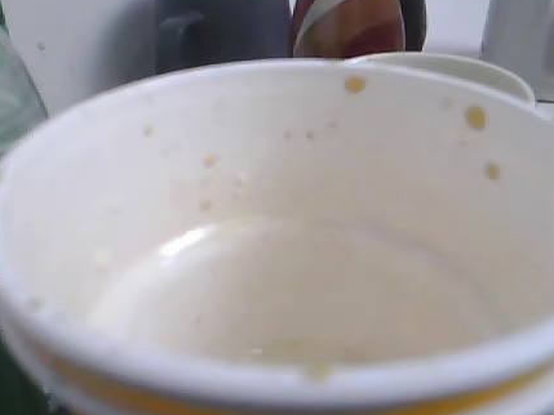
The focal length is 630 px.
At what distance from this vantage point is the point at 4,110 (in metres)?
0.148

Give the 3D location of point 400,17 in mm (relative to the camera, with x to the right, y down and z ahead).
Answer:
(59, -91, 304)

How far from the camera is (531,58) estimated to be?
39.3 centimetres

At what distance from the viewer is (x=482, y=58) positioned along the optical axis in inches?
17.29

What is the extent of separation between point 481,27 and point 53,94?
35.6 cm

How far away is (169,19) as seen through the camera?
14.47 inches

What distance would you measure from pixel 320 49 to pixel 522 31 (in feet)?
0.536

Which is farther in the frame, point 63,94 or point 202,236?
point 63,94

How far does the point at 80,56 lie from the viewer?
425 millimetres

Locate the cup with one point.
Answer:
(310, 309)

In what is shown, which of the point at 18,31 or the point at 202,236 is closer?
the point at 202,236

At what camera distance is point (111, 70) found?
0.447m

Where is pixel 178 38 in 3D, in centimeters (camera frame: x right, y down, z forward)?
(-5.5, -9.6, 36.1)

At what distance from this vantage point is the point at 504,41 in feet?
1.343

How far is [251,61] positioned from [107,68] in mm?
122

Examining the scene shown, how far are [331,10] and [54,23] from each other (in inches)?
7.84

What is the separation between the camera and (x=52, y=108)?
16.44 inches
